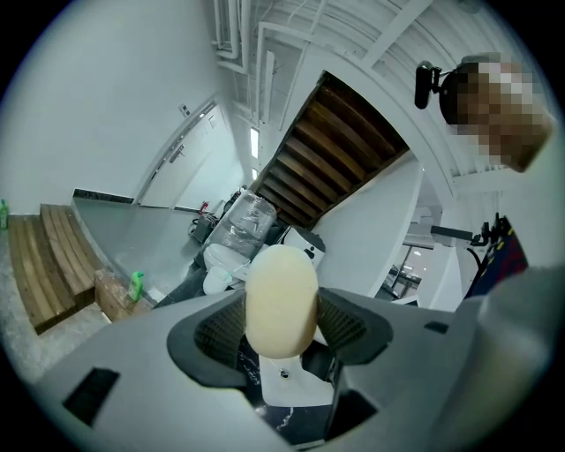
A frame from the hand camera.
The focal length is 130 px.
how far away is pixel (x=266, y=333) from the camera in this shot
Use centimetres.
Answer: Around 8.3 cm.
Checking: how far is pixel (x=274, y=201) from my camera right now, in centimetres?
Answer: Around 254.9 cm.
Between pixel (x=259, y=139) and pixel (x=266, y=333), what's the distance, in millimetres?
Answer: Around 3195 mm.
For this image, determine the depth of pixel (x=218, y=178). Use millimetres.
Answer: Around 3496 mm.
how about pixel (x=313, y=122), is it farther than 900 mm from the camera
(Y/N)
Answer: Y.
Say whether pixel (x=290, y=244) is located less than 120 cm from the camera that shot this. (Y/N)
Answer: N.
